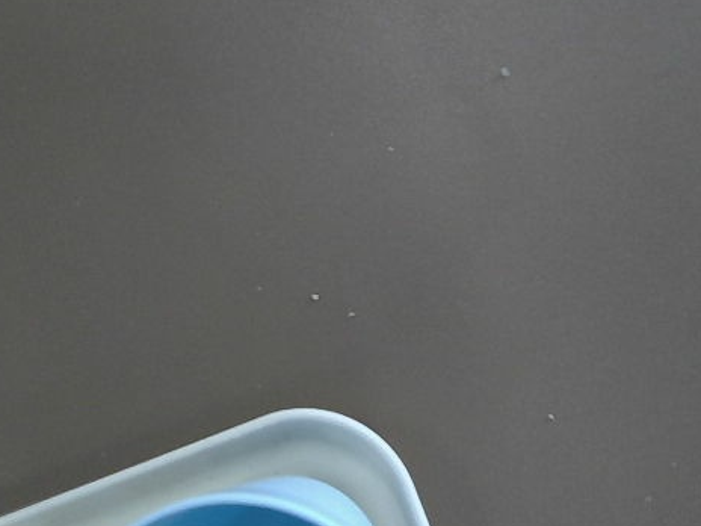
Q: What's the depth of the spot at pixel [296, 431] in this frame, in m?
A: ~0.21 m
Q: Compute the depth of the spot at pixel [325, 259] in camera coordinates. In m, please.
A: ~0.23 m
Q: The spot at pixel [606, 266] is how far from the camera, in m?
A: ~0.22 m
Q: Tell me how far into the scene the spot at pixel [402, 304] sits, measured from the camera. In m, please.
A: ~0.22 m
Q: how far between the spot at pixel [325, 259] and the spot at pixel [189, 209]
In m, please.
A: ~0.05 m
